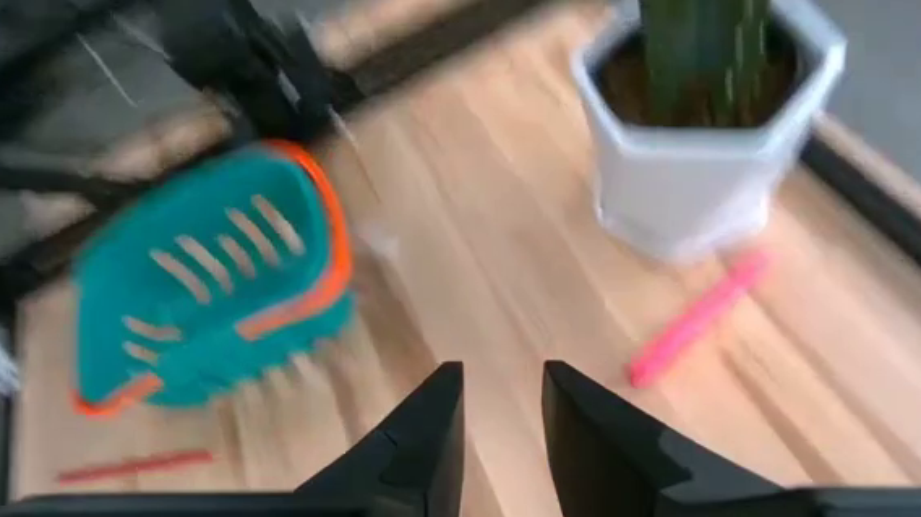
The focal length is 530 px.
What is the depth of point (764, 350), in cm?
35.2
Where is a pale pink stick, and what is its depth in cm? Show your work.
Pixel: (660, 354)
Endpoints: (630, 382), (765, 253)
Apparent size = √((765 - 630)² + (382 - 253)²) = 187 px
Actual size ≈ 13.8 cm
Depth = focal length · actual size / apparent size = 530 · 13.8 / 187 = 39.1 cm
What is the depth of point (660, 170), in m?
0.301
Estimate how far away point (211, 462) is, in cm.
43.0
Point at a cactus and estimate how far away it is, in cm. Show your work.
Pixel: (702, 33)
Endpoints: (646, 63), (766, 63)
Apparent size = 766 - 646 = 120 px
Actual size ≈ 6.4 cm
Depth = focal length · actual size / apparent size = 530 · 6.4 / 120 = 28.3 cm
